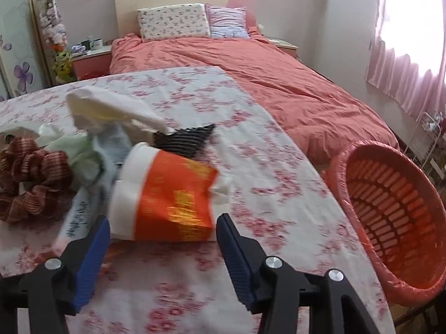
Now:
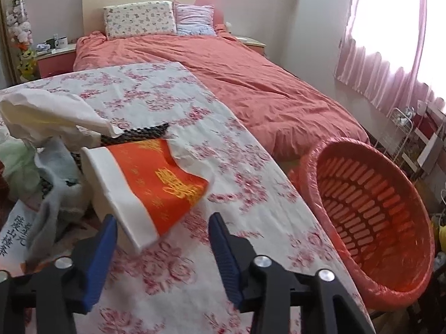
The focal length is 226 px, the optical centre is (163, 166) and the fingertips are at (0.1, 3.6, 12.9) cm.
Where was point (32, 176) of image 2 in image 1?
[92, 167]
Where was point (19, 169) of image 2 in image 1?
[79, 161]
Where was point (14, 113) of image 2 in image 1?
[80, 106]
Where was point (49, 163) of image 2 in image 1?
[110, 156]
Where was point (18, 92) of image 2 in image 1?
[83, 88]
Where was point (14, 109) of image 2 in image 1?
[80, 102]
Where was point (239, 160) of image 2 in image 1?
[278, 158]
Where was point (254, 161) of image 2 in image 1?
[291, 160]
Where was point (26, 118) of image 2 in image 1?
[90, 112]
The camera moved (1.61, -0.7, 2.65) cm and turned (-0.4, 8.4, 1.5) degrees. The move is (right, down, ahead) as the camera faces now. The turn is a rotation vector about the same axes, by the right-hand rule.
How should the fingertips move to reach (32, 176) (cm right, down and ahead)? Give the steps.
In image 1: (92, 167)
Lens distortion: too large to triangulate
Estimated depth ≈ 18.1 cm
Right of the camera ≈ -11.9 cm
Down from the camera ≈ 1.0 cm
Offset = (right, down, depth) − fingertips = (-11.9, 1.0, 18.1) − (0.1, 3.6, 12.9) = (-12.0, -2.6, 5.2) cm
Between the fingers? no
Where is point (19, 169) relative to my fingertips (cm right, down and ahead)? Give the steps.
In image 1: (79, 161)
Lens distortion: too large to triangulate
Estimated depth ≈ 17.5 cm
Right of the camera ≈ -13.1 cm
Down from the camera ≈ 0.3 cm
Offset = (right, down, depth) − fingertips = (-13.1, 0.3, 17.5) − (0.1, 3.6, 12.9) = (-13.2, -3.3, 4.6) cm
Between the fingers? no
